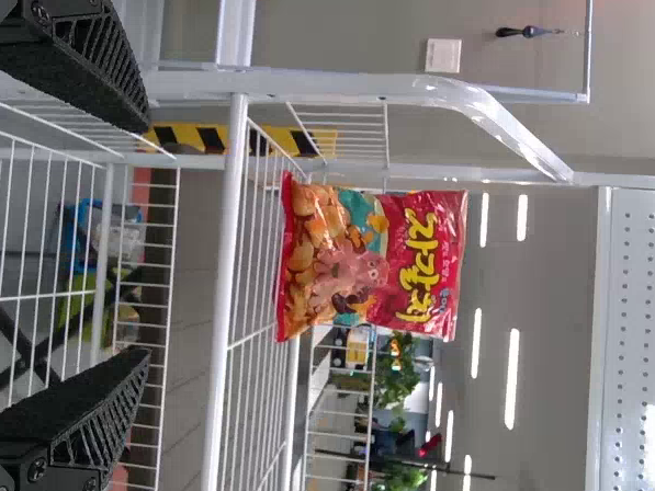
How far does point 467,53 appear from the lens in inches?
59.69

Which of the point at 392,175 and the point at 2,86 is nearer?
the point at 2,86

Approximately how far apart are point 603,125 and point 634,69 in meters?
0.21

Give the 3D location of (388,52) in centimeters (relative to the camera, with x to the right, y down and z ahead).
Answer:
(22.5, -70.9, 156.4)

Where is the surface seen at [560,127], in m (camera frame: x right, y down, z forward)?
(0.790, -0.401, 1.457)

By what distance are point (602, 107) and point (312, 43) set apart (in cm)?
104.4

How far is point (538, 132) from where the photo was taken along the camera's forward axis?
1.47m

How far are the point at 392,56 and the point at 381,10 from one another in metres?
0.18

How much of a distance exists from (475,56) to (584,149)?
0.49 meters

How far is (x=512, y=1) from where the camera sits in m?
1.50

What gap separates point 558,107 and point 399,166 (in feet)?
4.03

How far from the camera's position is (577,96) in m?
1.44

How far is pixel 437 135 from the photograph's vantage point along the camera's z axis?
1.53 metres

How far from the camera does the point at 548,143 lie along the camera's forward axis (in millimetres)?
1462

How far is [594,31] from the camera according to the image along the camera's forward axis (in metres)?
1.45

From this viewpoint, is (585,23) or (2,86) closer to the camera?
(2,86)

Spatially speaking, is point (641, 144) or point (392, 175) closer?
point (392, 175)

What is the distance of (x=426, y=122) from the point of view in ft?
5.04

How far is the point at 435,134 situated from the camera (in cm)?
153.0

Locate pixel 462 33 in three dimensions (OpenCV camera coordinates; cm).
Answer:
(48.1, -75.8, 152.4)

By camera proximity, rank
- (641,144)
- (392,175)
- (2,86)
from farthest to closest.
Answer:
1. (641,144)
2. (392,175)
3. (2,86)

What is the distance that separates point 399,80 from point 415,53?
1.42 metres

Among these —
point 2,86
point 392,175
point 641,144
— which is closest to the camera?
point 2,86
